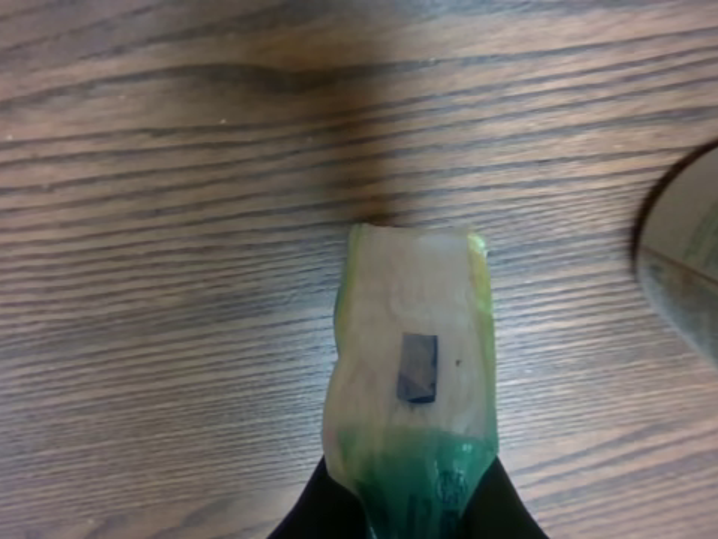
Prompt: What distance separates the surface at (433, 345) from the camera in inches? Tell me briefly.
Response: About 3.0 inches.

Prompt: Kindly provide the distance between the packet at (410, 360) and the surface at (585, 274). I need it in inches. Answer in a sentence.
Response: I get 4.2 inches.

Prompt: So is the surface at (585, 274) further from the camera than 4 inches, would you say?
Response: Yes.

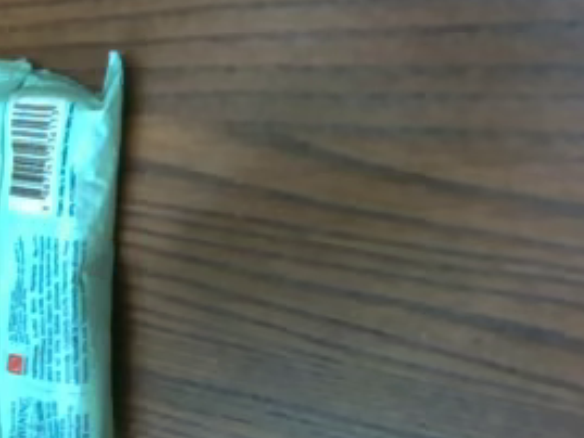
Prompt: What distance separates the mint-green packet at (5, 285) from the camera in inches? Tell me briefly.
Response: About 7.1 inches.

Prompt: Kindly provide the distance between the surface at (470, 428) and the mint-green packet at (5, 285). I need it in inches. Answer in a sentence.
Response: I get 5.0 inches.

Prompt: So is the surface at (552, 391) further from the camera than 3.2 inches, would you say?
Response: Yes.

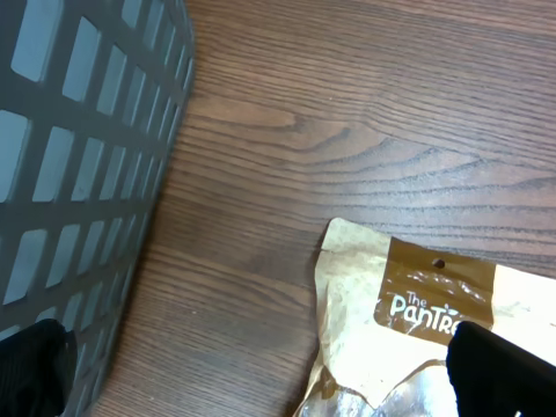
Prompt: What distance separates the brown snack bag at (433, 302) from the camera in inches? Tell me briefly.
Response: About 9.6 inches.

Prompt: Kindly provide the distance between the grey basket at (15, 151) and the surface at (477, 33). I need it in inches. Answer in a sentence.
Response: I get 11.5 inches.

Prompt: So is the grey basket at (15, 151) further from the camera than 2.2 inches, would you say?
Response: Yes.

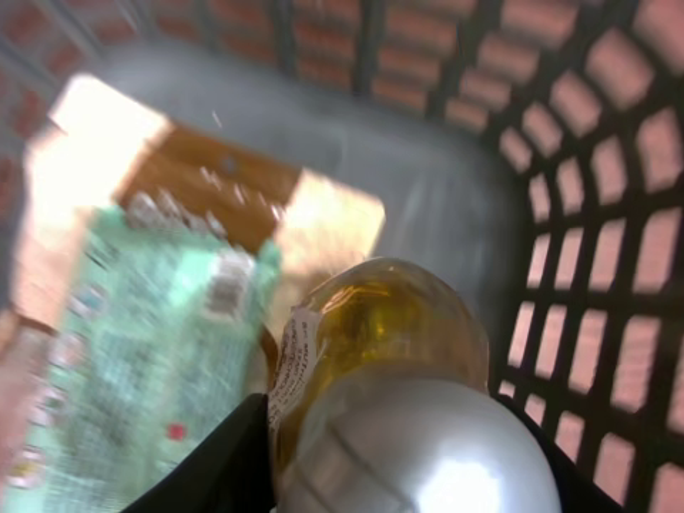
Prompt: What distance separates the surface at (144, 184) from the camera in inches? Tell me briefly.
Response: About 8.4 inches.

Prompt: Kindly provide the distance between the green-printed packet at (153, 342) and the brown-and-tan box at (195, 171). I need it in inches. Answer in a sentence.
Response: I get 3.3 inches.

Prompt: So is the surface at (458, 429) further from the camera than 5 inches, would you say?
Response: No.

